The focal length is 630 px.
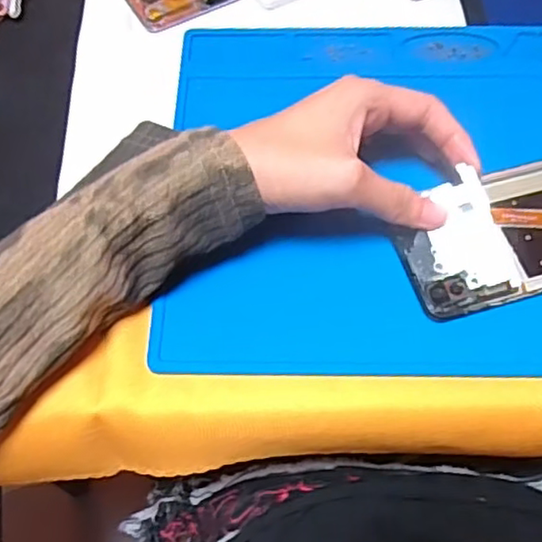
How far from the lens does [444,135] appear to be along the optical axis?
1.026ft

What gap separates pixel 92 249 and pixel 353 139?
0.419ft

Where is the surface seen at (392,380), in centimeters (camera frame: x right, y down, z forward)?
(5.6, 5.1, 29.3)

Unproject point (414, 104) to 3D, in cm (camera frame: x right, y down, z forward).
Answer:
(6.9, -7.9, 31.0)

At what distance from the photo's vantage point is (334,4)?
0.418 meters

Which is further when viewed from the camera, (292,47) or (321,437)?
(292,47)

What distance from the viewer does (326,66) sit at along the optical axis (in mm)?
390

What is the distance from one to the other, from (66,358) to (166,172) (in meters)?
0.092

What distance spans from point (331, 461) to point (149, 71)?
0.259 m

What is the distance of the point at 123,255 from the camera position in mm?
276

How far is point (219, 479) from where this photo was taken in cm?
39.7

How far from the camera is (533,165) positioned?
1.112 ft

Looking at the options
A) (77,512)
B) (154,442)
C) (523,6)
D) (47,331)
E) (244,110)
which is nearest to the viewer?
(47,331)

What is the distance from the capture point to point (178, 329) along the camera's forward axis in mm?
301

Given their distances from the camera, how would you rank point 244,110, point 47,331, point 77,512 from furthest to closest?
point 77,512 → point 244,110 → point 47,331

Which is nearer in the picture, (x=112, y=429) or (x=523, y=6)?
(x=112, y=429)

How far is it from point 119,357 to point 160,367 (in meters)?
0.020

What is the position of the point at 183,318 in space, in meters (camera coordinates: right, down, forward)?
(-0.042, 0.023, 0.304)

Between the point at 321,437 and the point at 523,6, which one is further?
the point at 523,6

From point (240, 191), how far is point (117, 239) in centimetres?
5.7

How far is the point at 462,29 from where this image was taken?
1.303 ft

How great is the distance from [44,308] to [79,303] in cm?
1.4

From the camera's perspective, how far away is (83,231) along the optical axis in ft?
0.855
